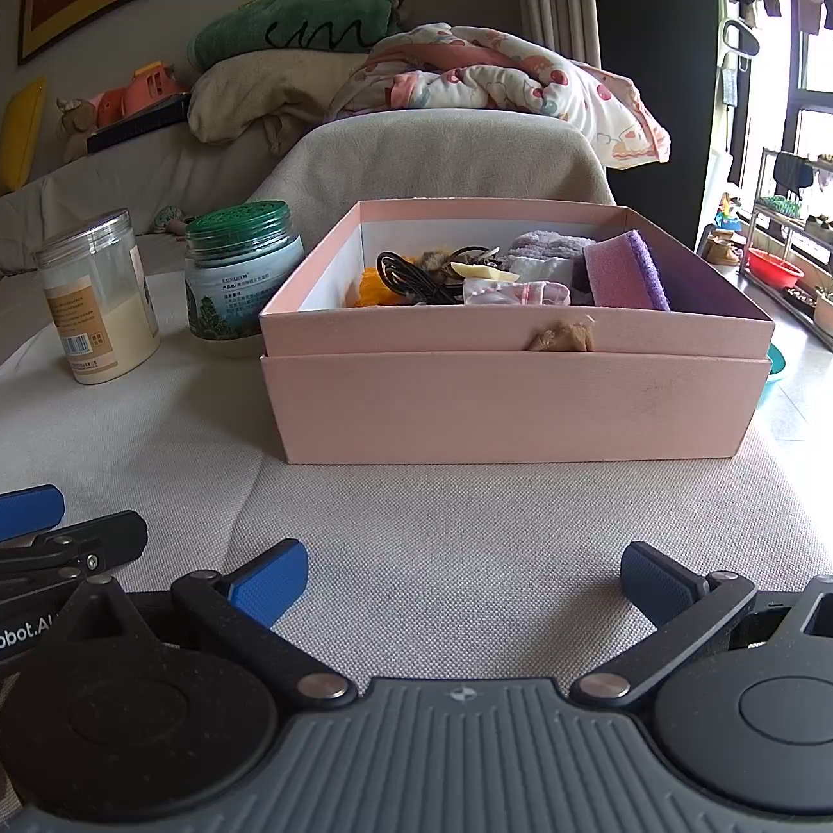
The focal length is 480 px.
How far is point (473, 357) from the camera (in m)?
0.164
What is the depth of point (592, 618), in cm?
13.8
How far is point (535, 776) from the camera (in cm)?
4.1
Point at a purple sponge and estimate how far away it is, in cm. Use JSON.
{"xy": [627, 270], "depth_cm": 20.6}
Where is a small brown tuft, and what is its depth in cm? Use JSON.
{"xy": [563, 337], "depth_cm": 15.9}
